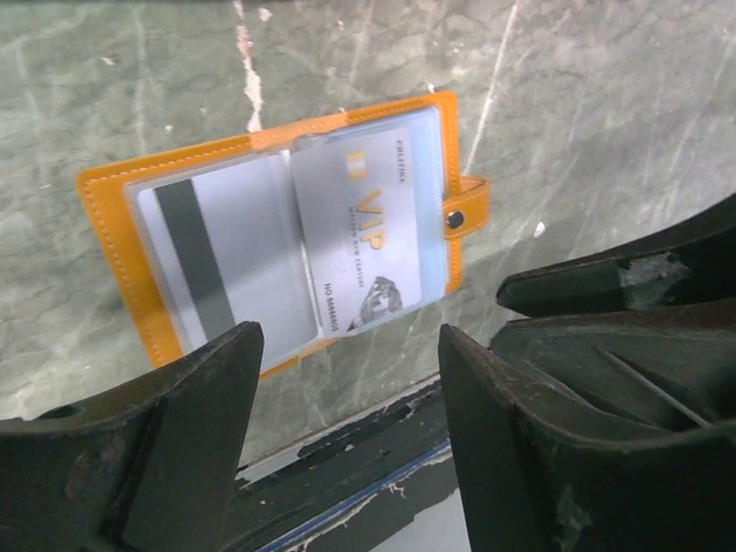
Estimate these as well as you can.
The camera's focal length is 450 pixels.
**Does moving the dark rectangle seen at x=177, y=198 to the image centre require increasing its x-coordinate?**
yes

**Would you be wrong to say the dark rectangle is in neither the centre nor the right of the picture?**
no

